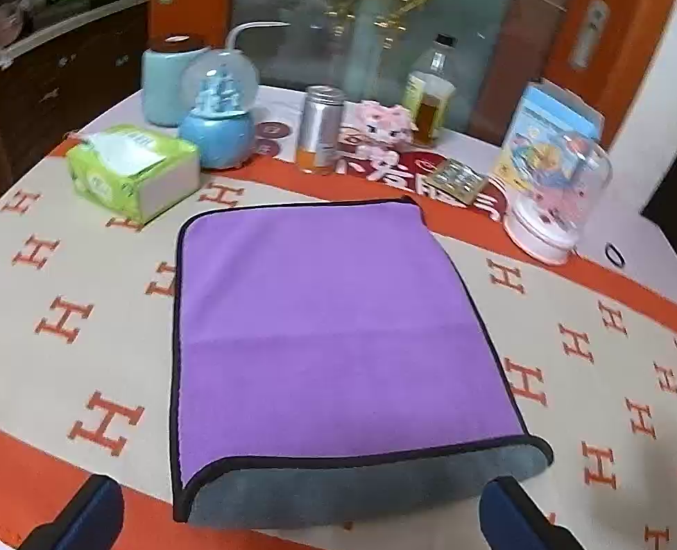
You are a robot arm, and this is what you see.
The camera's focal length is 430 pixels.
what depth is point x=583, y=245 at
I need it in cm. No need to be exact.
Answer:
The camera is 60cm from point x=583, y=245.
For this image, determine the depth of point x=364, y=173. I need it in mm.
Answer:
Estimated at 581mm.
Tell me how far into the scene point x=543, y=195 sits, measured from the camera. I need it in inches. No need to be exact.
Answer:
Its depth is about 20in.
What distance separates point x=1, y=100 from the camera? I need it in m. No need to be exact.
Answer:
Point x=1, y=100 sits about 0.96m away.
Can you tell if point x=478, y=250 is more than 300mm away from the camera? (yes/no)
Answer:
Yes
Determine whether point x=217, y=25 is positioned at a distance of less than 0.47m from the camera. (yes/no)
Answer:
No
